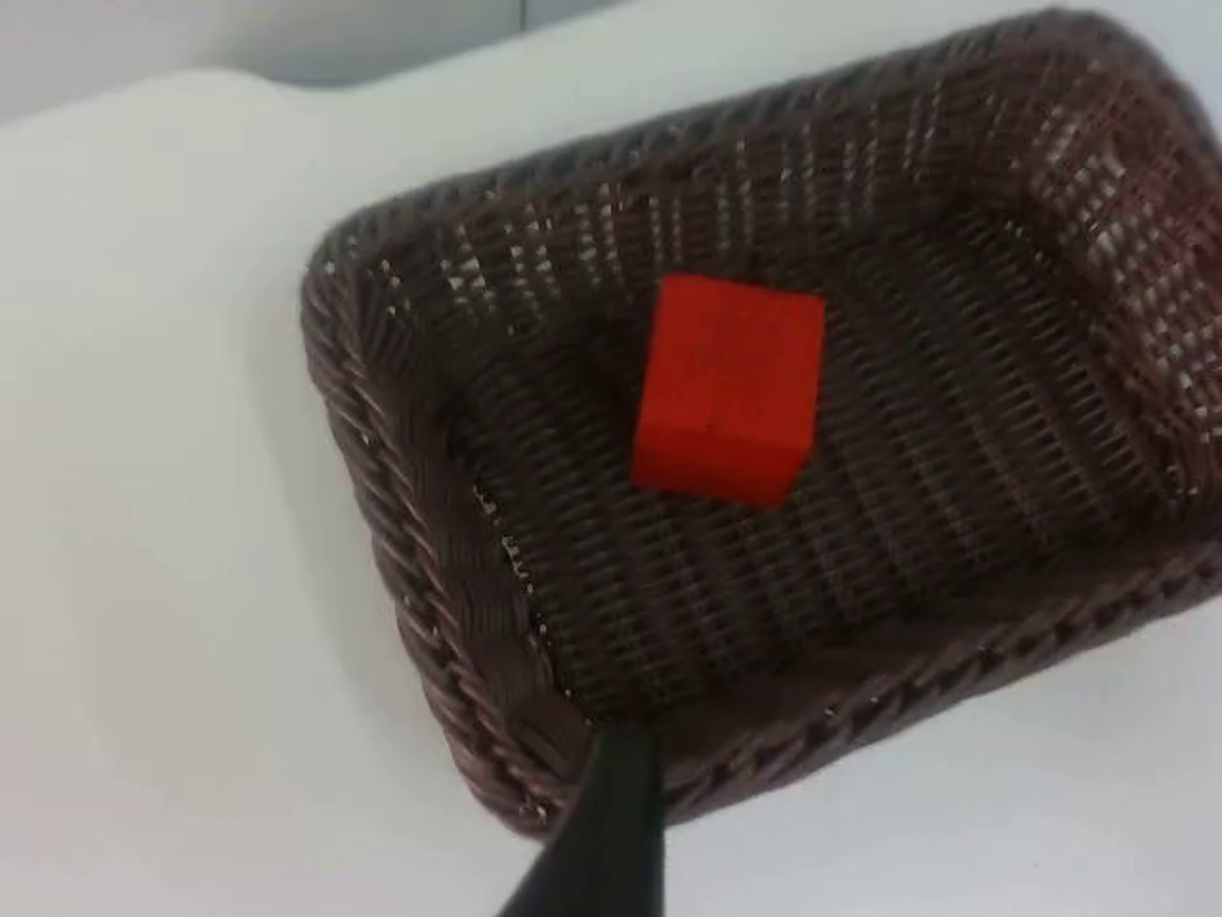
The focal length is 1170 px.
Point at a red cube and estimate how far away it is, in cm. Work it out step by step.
Location: (732, 381)
Edge pixels: (715, 497), (748, 287)
Apparent span = √((748 − 715)² + (497 − 287)²) = 213 px
True span ≈ 6.6 cm
Depth = focal length × true span / apparent span = 1170 × 6.6 / 213 = 36.3 cm
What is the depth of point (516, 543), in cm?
36.9
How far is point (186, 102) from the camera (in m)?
0.427
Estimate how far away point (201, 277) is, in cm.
40.6
